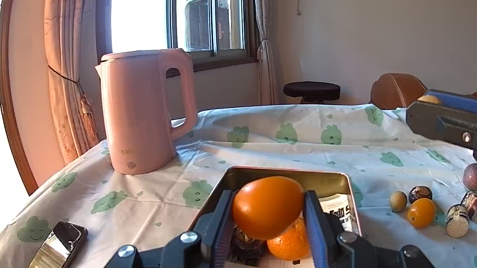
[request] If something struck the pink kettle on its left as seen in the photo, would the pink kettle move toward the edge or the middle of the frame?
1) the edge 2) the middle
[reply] 2
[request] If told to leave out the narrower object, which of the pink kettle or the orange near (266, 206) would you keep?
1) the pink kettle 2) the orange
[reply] 1
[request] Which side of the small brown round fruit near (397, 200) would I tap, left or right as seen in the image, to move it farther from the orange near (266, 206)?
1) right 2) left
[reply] 2
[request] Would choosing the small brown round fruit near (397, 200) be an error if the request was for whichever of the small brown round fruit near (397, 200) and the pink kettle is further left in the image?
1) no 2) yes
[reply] 2
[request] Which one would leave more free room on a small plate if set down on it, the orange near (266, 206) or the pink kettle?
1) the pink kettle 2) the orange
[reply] 2
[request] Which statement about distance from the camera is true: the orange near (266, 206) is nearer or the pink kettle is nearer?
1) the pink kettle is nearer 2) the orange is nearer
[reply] 2
